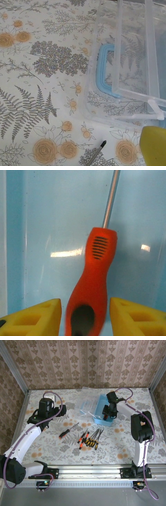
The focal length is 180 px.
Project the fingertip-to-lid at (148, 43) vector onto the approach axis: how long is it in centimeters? 22.1
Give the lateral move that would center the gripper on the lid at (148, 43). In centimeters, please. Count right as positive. 15.0
